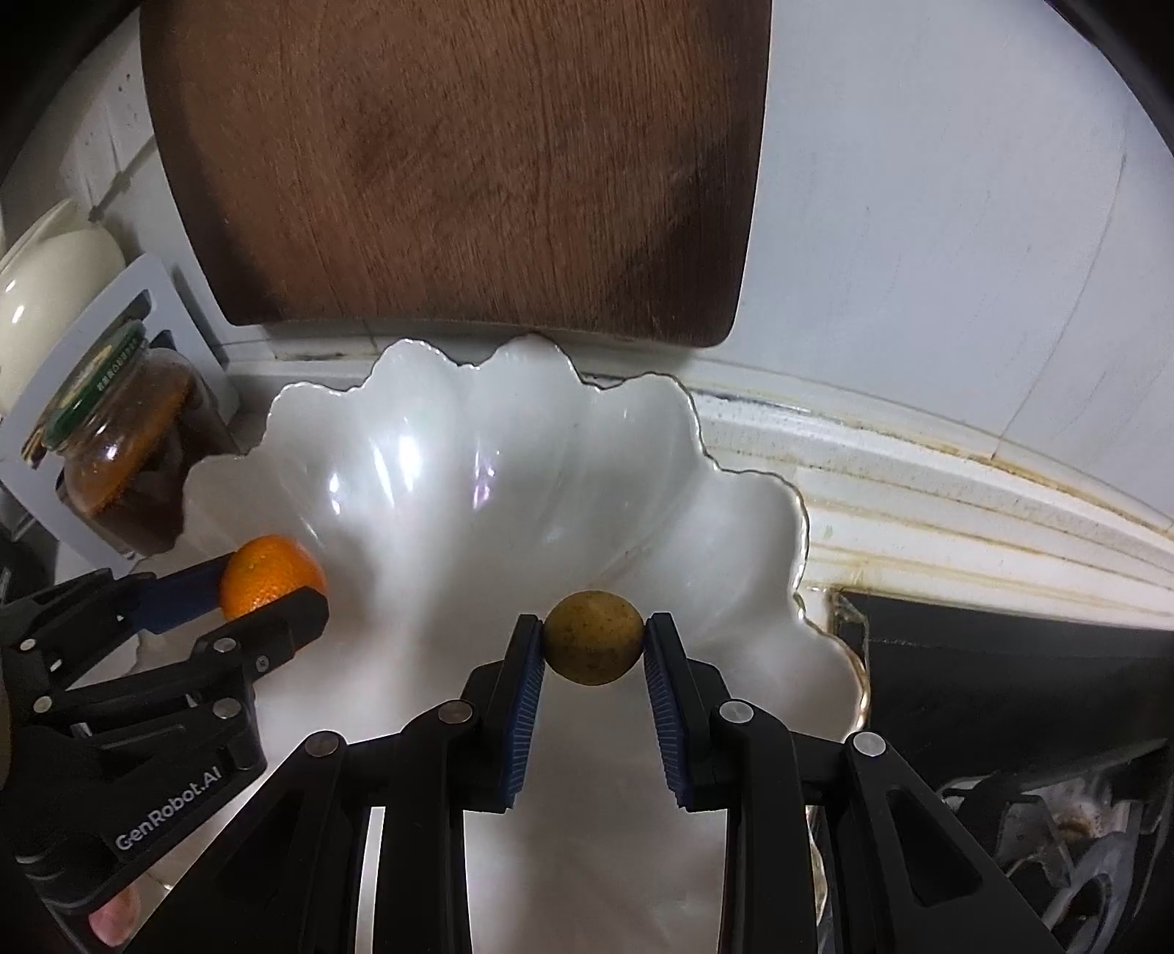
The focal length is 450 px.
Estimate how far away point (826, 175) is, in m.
0.103
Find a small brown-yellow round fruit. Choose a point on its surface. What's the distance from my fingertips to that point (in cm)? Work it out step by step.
Where the fingertips would meet: at (597, 629), depth: about 12.9 cm
Small brown-yellow round fruit: at (593, 637), depth: about 10.9 cm
Ahead = object depth - fingertip depth = 10.9 - 12.9 = -2.0 cm
Right of the fingertips: about -0.1 cm
Down from the fingertips: about -0.4 cm
Distance = sqrt(ahead^2 + right^2 + down^2) = sqrt((-2.0)^2 + (-0.1)^2 + (-0.4)^2) = 2.0 cm
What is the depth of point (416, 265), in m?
0.137
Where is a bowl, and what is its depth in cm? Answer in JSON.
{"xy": [441, 456], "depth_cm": 20.3}
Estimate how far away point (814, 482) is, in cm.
20.3
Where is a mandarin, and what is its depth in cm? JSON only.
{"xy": [268, 573], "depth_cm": 12.5}
